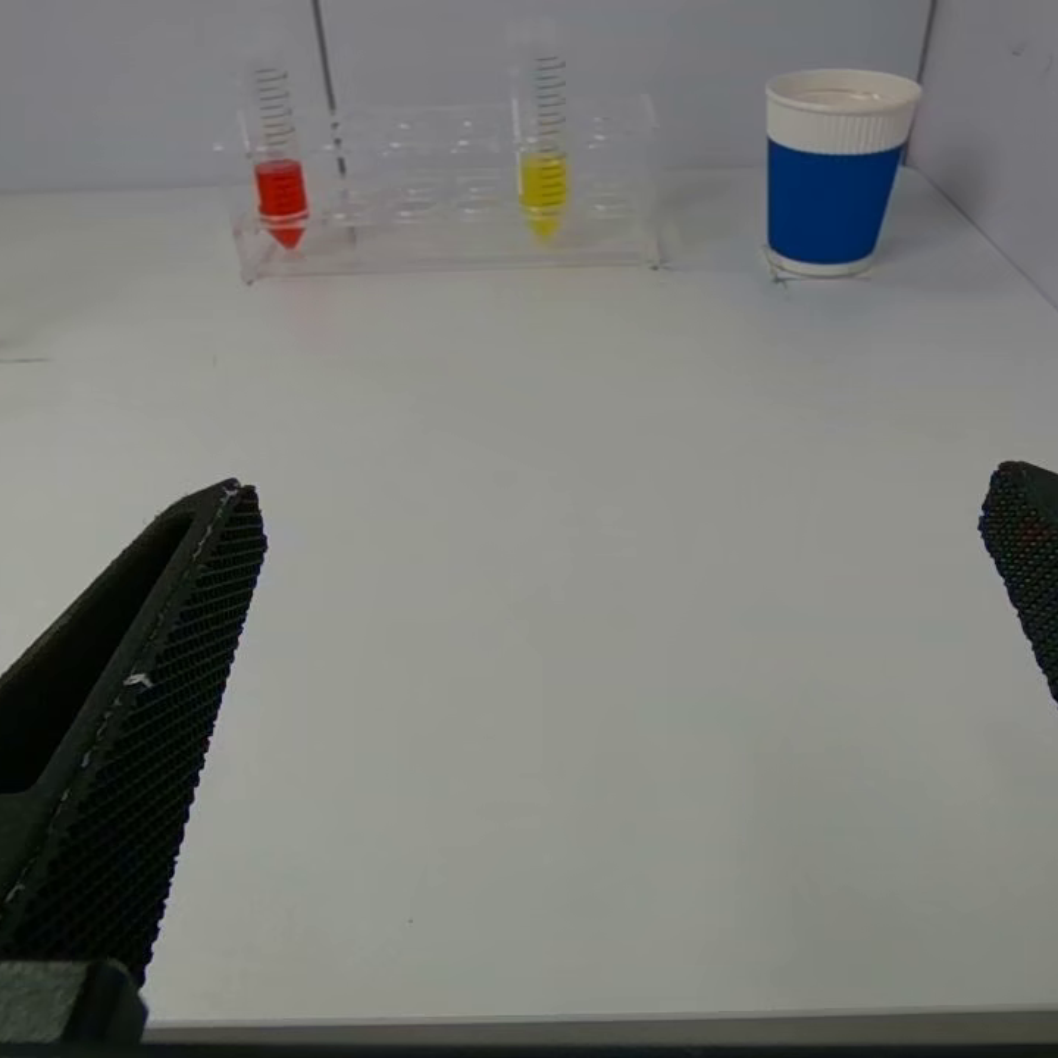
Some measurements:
- the blue paper cup aperture needed: 6.2 centimeters
- longest extent of the blue paper cup: 11.0 centimeters
- the blue paper cup depth (from camera): 45.9 centimeters
